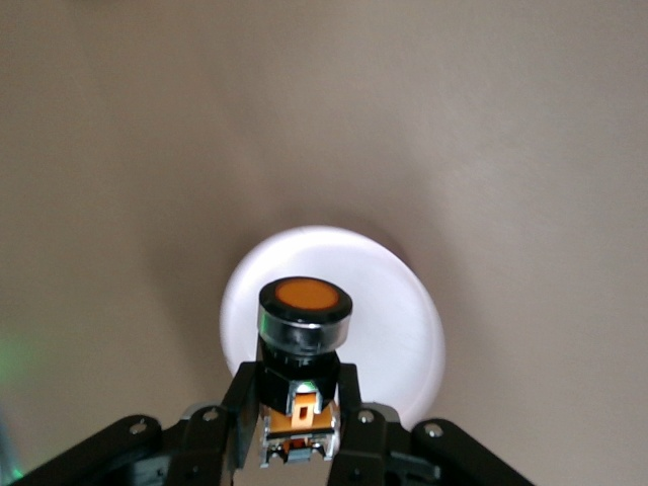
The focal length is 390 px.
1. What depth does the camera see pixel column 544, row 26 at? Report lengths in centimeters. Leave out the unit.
27.6
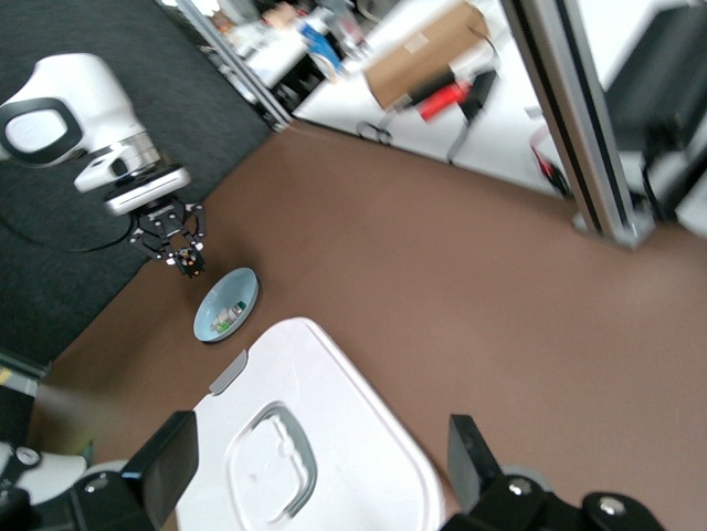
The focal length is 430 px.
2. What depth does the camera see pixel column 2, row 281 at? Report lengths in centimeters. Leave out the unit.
129.6
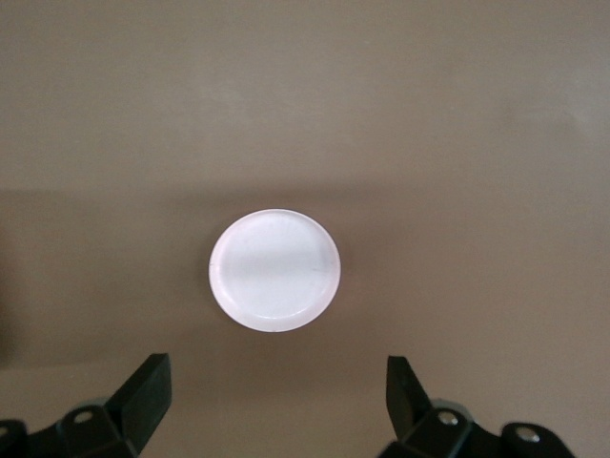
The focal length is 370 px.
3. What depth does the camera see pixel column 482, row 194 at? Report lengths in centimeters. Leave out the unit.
55.4
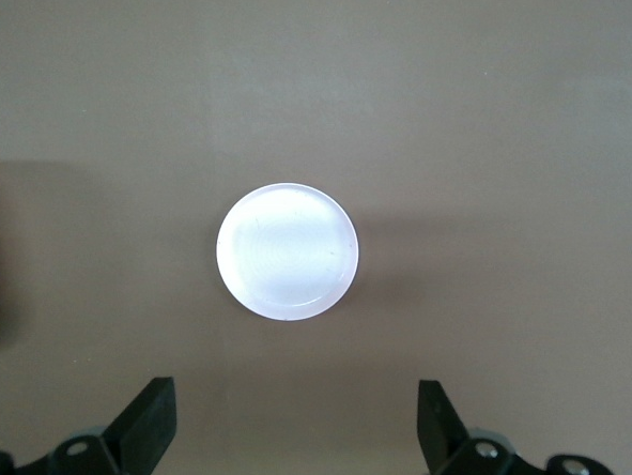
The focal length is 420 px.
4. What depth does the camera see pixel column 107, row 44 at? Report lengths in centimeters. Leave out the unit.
51.1
